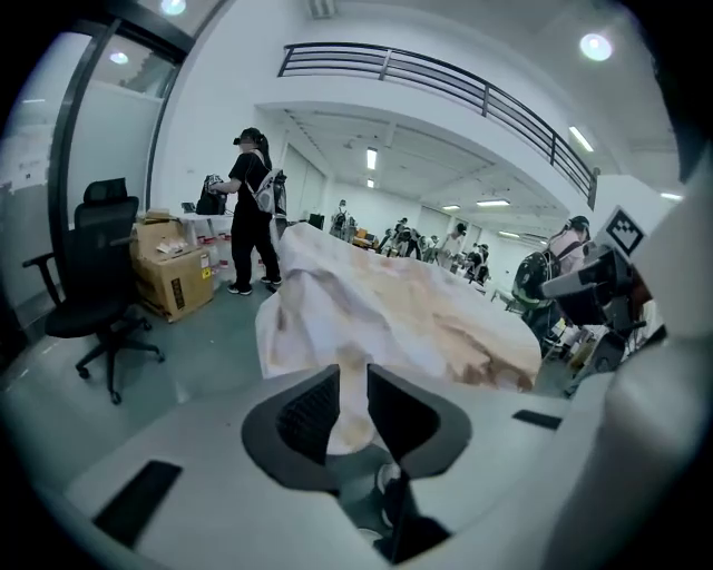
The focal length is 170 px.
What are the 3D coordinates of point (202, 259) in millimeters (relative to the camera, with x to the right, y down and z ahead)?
(-1268, -166, 1092)

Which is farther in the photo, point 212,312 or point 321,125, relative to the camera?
point 321,125

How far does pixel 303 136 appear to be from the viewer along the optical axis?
321.8cm

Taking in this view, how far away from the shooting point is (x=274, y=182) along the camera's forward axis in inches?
47.77

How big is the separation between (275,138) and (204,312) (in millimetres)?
3229

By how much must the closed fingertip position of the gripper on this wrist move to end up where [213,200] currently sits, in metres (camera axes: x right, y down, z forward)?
(-1.380, -0.815, 1.124)

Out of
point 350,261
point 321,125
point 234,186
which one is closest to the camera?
point 350,261

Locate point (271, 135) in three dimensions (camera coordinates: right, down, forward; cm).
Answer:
(-153.5, -261.8, 227.2)

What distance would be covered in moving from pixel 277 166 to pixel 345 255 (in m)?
3.589

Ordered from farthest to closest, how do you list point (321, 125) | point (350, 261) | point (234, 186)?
point (321, 125) → point (234, 186) → point (350, 261)

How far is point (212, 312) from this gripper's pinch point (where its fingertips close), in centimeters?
165.7

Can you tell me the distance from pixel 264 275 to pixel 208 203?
1060 mm

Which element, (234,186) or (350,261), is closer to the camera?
(350,261)

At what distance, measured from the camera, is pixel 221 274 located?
157.2cm

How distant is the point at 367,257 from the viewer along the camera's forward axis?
65.2 cm

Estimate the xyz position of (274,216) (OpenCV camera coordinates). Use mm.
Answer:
(-714, -556, 1333)

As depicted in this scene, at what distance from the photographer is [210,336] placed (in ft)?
3.135

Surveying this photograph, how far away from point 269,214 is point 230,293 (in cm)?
90.6

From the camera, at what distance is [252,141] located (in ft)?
3.532

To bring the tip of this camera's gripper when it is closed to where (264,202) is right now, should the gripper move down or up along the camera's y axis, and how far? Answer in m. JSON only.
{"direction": "up", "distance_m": 0.699}

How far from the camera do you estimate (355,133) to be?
2843 mm

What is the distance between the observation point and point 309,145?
3706 millimetres

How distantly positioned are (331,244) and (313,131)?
4.246 metres

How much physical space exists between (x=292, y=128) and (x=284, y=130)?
27.0 centimetres

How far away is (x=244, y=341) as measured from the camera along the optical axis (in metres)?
1.042

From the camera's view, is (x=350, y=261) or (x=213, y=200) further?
(x=213, y=200)
